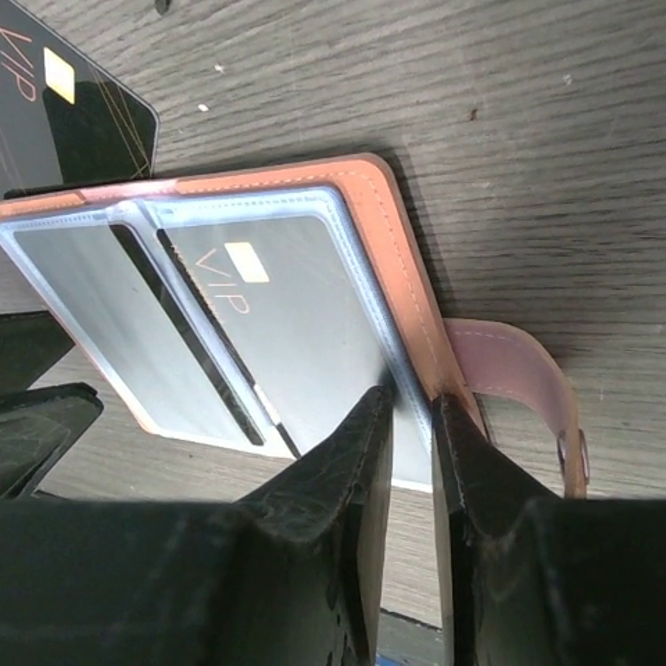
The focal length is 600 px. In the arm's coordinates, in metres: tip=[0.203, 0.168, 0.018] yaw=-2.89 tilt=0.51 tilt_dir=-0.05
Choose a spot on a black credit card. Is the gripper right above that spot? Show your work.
Black credit card: at (70, 121)
Where the gripper would land: (410, 403)
Gap right in the picture ≈ -0.099 m
Gap up in the picture ≈ 0.051 m
Picture right, in the arm's axes = (cos(yaw), sin(yaw)) = (cos(-2.89), sin(-2.89)) = (-0.969, -0.249)
Picture up, in the arm's axes = (-sin(yaw), cos(yaw)) = (0.249, -0.969)
Move = gap right × picture right + gap up × picture up = -0.099 × (-0.969, -0.249) + 0.051 × (0.249, -0.969) = (0.109, -0.025) m
Goal = tip + move = (0.203, 0.168) + (0.109, -0.025) = (0.312, 0.143) m
Length of the move = √(0.109² + (-0.025)²) = 0.112 m
Lined up (within 0.02 m)? 0.112 ≥ 0.02, so no
